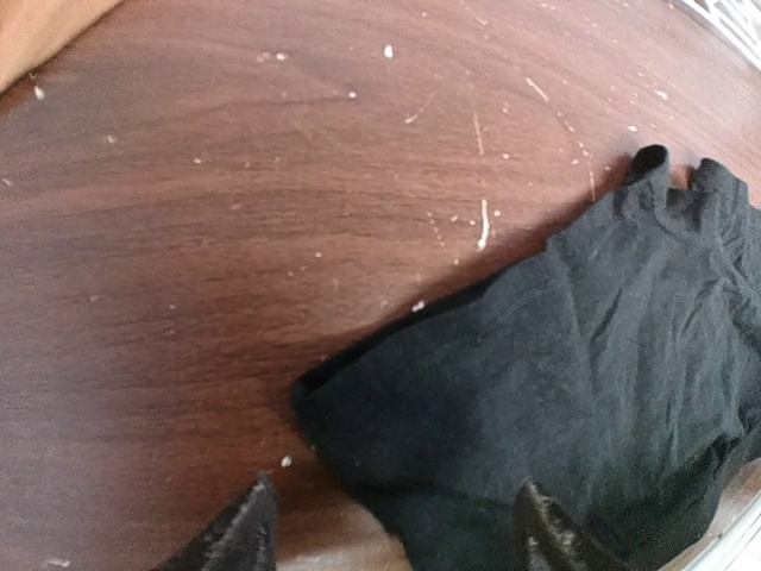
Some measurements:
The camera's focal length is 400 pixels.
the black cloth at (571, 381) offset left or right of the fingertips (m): 0.07 to the right
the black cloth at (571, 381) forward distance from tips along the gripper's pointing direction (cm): 5
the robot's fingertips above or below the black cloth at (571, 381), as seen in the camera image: below
